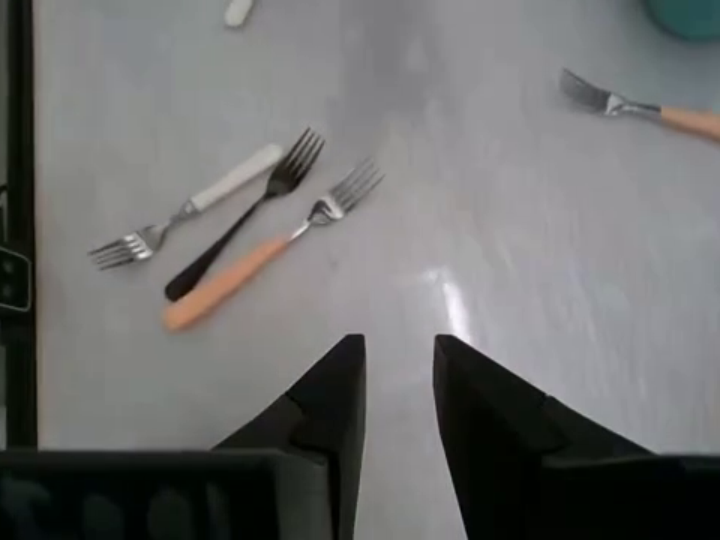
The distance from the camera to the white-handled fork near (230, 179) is 39.2 centimeters.
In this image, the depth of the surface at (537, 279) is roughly 39.4 centimeters.
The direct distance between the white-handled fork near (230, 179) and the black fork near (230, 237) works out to 4.8 centimeters.
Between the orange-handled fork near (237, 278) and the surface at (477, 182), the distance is 21.5 centimeters.
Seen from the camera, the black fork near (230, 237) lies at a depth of 38.7 centimeters.
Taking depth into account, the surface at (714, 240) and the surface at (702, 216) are 2.3 centimeters apart.
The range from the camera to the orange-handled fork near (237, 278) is 37.3 centimeters.
